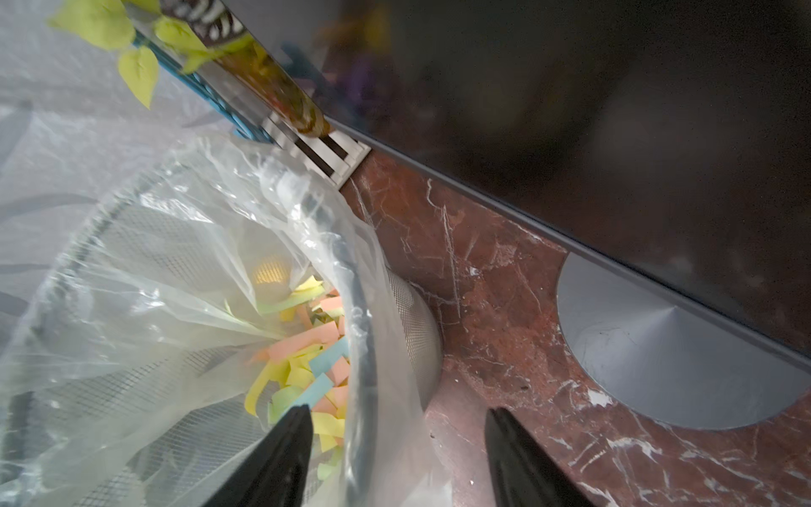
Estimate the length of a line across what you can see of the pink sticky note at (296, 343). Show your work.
Real span: about 7.6 cm
Edge pixels: (268, 354), (337, 329)
Apparent span = sqrt((337 - 268)^2 + (354 - 329)^2) = 73 px
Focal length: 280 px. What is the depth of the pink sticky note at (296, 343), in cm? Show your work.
Distance = focal length * real span / apparent span = 280 * 7.6 / 73 = 29.2 cm
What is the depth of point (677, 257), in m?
0.11
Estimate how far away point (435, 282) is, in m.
0.37
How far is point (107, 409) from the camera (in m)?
0.19
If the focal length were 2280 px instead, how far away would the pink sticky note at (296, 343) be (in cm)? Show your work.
Distance = focal length * real span / apparent span = 2280 * 7.6 / 73 = 237.4 cm
